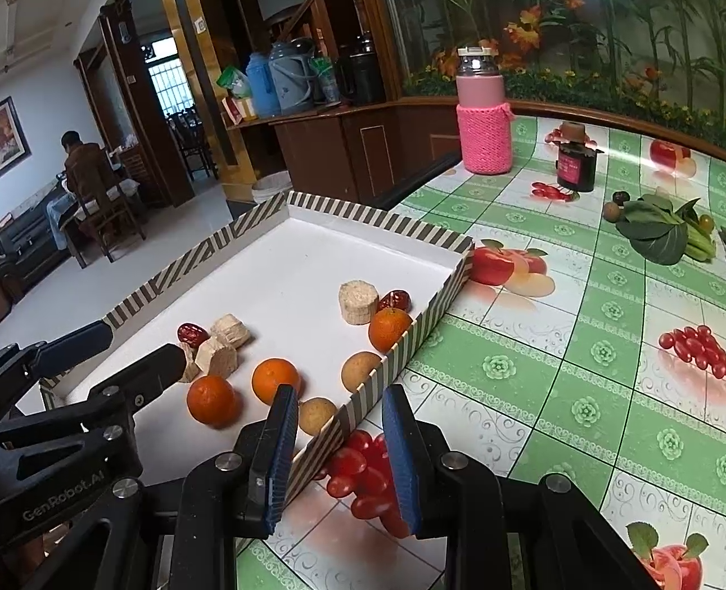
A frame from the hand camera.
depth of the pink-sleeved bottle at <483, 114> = 0.41 m
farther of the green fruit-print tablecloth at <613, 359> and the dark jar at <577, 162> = The dark jar
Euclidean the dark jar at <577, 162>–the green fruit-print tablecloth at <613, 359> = 0.30 m
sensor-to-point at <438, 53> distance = 1.14 m
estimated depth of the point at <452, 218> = 0.38 m
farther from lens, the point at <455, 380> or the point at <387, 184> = The point at <387, 184>
